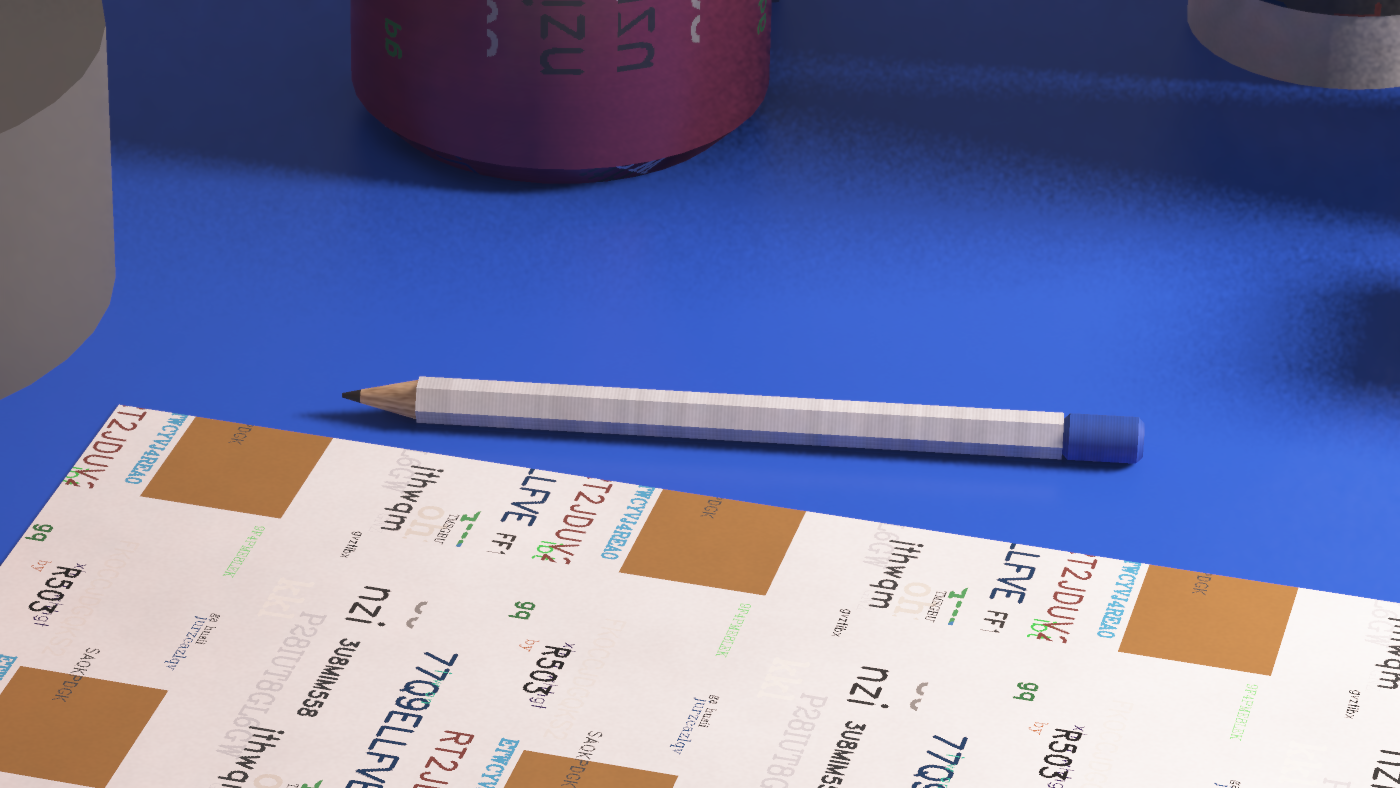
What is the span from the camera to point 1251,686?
786 millimetres

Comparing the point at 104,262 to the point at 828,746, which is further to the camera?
the point at 104,262

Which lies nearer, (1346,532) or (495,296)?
(1346,532)

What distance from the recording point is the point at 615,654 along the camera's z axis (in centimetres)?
79.0

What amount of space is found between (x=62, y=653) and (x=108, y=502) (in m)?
0.045

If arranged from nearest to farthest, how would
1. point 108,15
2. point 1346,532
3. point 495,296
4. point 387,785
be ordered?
1. point 387,785
2. point 1346,532
3. point 495,296
4. point 108,15

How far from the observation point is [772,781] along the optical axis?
0.761 meters

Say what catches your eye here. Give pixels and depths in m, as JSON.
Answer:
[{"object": "pencil", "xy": [761, 419], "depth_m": 0.843}]

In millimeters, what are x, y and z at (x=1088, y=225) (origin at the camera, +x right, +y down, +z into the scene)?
(69, -30, 915)

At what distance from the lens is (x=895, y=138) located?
3.092ft

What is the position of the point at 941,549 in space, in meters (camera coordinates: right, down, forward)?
(0.038, 0.025, 0.819)

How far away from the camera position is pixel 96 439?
0.843 meters

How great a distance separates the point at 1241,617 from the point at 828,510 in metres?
0.070

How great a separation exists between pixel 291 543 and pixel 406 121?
5.12 inches

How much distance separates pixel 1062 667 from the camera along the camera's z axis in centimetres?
79.0

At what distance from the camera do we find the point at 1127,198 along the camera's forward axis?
3.032 feet

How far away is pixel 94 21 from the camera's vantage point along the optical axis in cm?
86.8

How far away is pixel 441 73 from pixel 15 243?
0.332 ft
